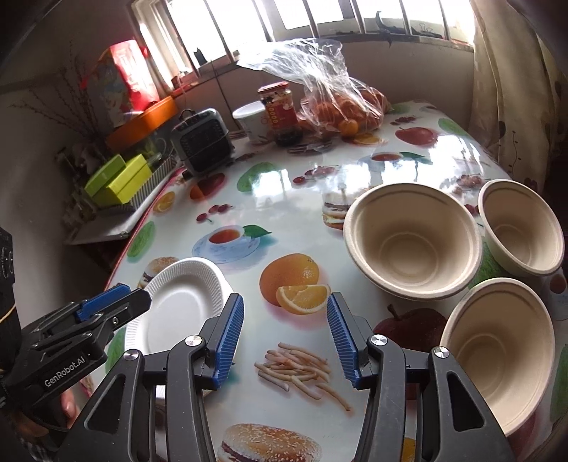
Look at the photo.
* **point column 375, row 175 depth (from camera) (inches):** 11.6
* **point column 269, row 345 depth (from camera) (inches):** 7.3
* **point column 229, row 377 depth (from camera) (inches):** 6.9
* **point column 112, row 209 depth (from camera) (inches):** 20.9
* **point column 420, row 278 depth (from camera) (inches):** 7.0
* **point column 353, row 332 depth (from camera) (inches):** 3.2
